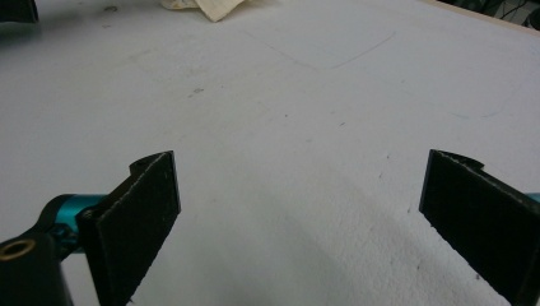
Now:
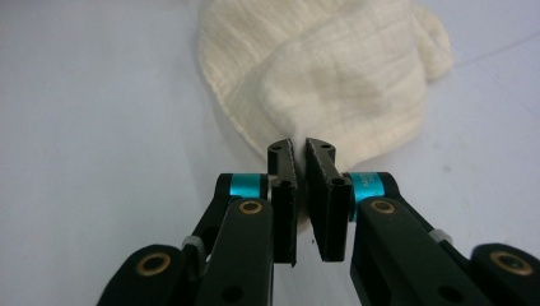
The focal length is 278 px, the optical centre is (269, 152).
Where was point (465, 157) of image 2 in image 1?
[352, 116]
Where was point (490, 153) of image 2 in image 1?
[368, 111]
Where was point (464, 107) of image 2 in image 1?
[346, 89]
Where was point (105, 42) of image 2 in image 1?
[71, 96]
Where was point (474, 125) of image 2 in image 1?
[355, 97]
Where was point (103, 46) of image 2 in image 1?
[70, 99]
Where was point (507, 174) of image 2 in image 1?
[380, 120]
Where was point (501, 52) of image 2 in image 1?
[364, 55]
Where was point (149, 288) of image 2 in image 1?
on the gripper
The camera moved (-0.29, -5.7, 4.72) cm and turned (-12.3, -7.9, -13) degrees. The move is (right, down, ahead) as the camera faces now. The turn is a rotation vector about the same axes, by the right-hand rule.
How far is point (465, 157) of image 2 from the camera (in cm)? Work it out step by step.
In image 1: (352, 116)
Lens distortion: small
With the camera's turn undone = (352, 116) rotated by (12.3, 7.9, 13) degrees = (415, 76)
Shift in y = 76 − 157 = -81 px
Pixels from centre = 76 − 152 = -76 px
Depth = (focal length × move down − pixels from centre × move ahead) ÷ shift = (278 × (-5.7) − (-76) × 4.72) ÷ (-81) = (-1584.6 − (-358.72)) ÷ (-81) = -1225.88 ÷ (-81) = 15.1 cm
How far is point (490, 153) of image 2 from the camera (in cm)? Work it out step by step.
In image 1: (368, 111)
Lens distortion: small
With the camera's turn undone = (368, 111) rotated by (12.3, 7.9, 13) degrees = (435, 74)
Shift in y = 74 − 153 = -79 px
Pixels from centre = 74 − 152 = -78 px
Depth = (focal length × move down − pixels from centre × move ahead) ÷ shift = (278 × (-5.7) − (-78) × 4.72) ÷ (-79) = (-1584.6 − (-368.16)) ÷ (-79) = -1216.44 ÷ (-79) = 15.4 cm
